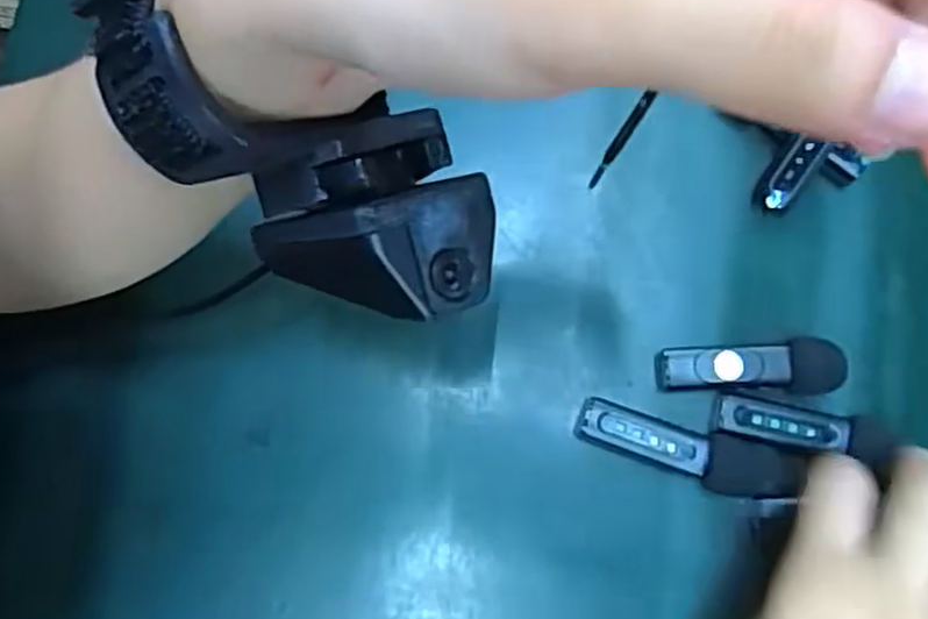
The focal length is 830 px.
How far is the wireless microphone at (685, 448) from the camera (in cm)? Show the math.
Edge pixels: (575, 420), (801, 483)
Real span across the line of sight ≈ 8.5 cm
Apparent span = sqrt((801 - 575)^2 + (483 - 420)^2) = 235 px
Distance = focal length * real span / apparent span = 830 * 8.5 / 235 = 30.0 cm
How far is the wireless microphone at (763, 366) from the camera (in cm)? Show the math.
Edge pixels: (654, 366), (848, 366)
Real span across the line of sight ≈ 7.1 cm
Apparent span = 848 - 654 = 194 px
Distance = focal length * real span / apparent span = 830 * 7.1 / 194 = 30.4 cm
